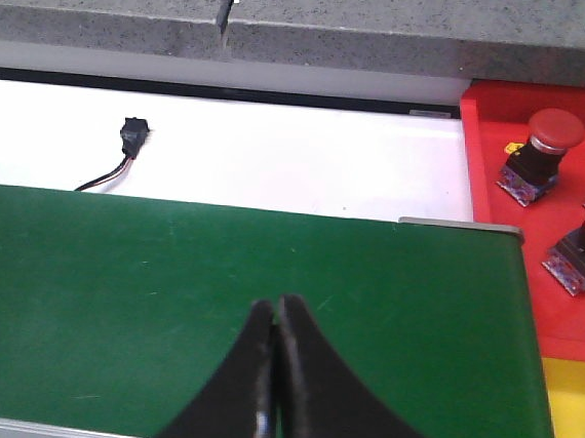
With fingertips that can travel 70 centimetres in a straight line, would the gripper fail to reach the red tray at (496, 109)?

No.

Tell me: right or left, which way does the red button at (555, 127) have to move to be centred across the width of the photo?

left

